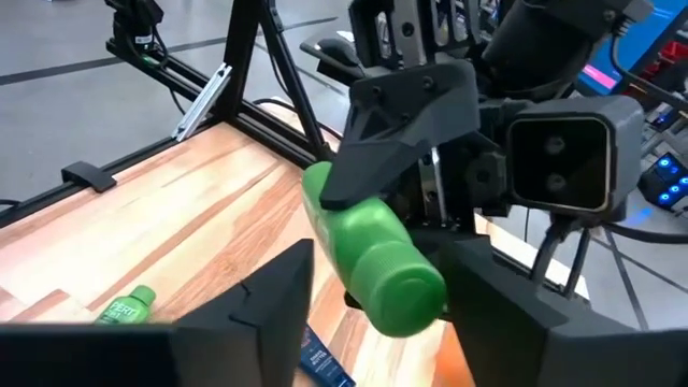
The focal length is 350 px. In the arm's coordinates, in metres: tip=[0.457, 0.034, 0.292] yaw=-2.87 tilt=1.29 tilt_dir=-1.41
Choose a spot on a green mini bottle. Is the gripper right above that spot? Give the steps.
Green mini bottle: at (392, 281)
Spot straight below the gripper: (378, 254)
Gap right in the image: about -0.002 m
Gap up in the image: about -0.018 m
Image right, in the arm's axes = (cos(yaw), sin(yaw)) = (cos(-2.87), sin(-2.87)) = (-0.963, -0.268)
Image up, in the arm's axes = (-sin(yaw), cos(yaw)) = (0.268, -0.963)
Move = gap right * image right + gap up * image up = -0.002 * (-0.963, -0.268) + (-0.018) * (0.268, -0.963) = (-0.003, 0.018) m
Goal = tip + move = (0.457, 0.034) + (-0.003, 0.018) = (0.454, 0.052) m
Length of the move = sqrt((-0.003)^2 + 0.018^2) = 0.018 m
Lined up (within 0.02 m)? 0.018 < 0.02, so yes
